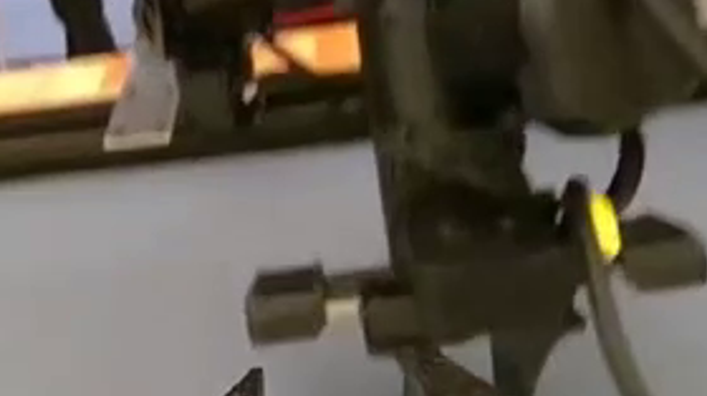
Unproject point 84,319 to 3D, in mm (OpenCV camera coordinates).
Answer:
(-158, 71, 460)

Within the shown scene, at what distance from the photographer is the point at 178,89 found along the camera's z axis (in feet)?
1.89

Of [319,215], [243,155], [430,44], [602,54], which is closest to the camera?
[602,54]

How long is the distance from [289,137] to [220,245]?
11.1 centimetres

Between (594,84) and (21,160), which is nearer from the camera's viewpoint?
(594,84)

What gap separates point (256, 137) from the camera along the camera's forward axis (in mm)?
579

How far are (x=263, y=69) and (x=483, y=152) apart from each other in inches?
15.21

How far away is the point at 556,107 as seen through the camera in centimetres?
24.3

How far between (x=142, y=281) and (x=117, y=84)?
251mm

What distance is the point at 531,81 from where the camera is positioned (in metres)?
0.25

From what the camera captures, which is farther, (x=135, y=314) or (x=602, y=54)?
(x=135, y=314)

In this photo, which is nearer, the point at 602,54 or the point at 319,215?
the point at 602,54

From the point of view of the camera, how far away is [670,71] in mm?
253

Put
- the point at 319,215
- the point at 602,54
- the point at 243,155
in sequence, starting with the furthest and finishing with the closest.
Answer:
the point at 243,155 > the point at 319,215 > the point at 602,54

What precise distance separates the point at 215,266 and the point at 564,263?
0.845 feet

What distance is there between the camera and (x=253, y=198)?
0.54 meters

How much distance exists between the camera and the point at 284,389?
0.41 meters

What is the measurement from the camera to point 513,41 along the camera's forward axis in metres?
0.25

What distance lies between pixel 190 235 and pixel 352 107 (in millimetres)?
152

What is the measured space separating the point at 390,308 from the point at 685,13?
137 millimetres

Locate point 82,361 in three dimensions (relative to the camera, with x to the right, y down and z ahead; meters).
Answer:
(-0.151, 0.091, 0.435)

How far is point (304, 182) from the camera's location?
548 mm

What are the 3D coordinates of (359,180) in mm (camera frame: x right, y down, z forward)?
(2, -11, 544)
